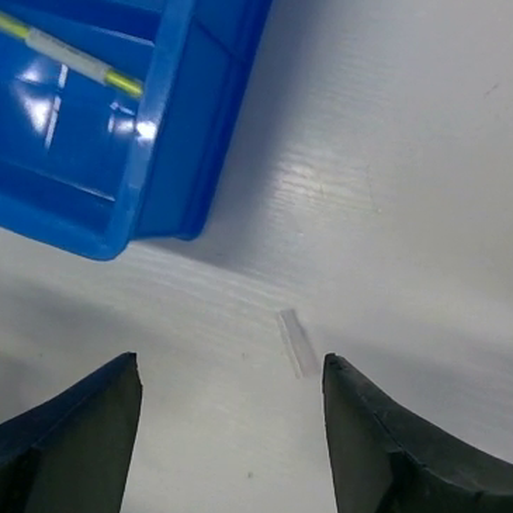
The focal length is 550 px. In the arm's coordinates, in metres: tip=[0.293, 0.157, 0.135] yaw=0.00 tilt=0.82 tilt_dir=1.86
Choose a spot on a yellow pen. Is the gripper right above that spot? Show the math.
Yellow pen: at (48, 45)
Spot straight below the gripper: (313, 315)
Offset right in the picture ~ -0.130 m
Offset up in the picture ~ 0.131 m
Picture right, in the arm's axes = (cos(yaw), sin(yaw)) = (cos(0.00), sin(0.00)) = (1.000, 0.000)
Picture up, in the arm's axes = (-sin(yaw), cos(yaw)) = (0.000, 1.000)
Move = offset right * picture right + offset up * picture up = -0.130 * (1.000, 0.000) + 0.131 * (0.000, 1.000) = (-0.130, 0.131) m
Goal = tip + move = (0.293, 0.157) + (-0.130, 0.131) = (0.163, 0.288) m
Length of the move = sqrt((-0.130)**2 + 0.131**2) = 0.185 m
Lined up (within 0.02 m)? 0.185 >= 0.02, so no
